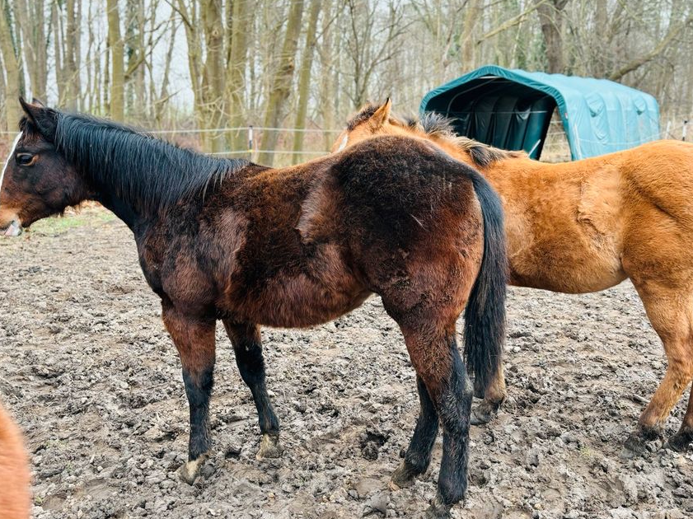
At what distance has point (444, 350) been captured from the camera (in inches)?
94.1

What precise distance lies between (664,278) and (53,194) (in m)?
3.48

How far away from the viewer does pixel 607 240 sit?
3.12 meters

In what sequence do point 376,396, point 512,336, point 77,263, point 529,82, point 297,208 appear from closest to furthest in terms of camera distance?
point 297,208 < point 376,396 < point 512,336 < point 77,263 < point 529,82

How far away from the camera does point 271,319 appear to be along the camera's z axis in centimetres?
262

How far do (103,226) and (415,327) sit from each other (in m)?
9.10

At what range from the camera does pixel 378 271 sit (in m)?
2.38

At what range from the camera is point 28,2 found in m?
16.7

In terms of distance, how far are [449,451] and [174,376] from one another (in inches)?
86.8

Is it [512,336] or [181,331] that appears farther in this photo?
[512,336]

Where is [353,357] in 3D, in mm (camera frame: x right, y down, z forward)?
(52, 773, 4122)

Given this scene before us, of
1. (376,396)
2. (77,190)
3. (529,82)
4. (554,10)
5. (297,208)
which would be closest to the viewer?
(297,208)

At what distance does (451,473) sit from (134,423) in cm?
195

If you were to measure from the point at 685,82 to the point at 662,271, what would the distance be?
28459 millimetres

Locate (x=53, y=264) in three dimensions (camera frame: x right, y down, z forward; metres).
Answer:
(-3.82, 0.06, 6.88)

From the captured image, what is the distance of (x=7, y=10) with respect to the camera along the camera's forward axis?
1347cm

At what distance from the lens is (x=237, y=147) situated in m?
12.2

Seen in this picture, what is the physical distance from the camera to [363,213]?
2369 mm

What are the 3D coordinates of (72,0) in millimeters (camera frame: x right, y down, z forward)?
(-8959, -8491, 17100)

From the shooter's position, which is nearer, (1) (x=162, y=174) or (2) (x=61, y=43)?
(1) (x=162, y=174)

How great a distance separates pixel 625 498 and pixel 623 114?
12069mm

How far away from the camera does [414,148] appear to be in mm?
2465
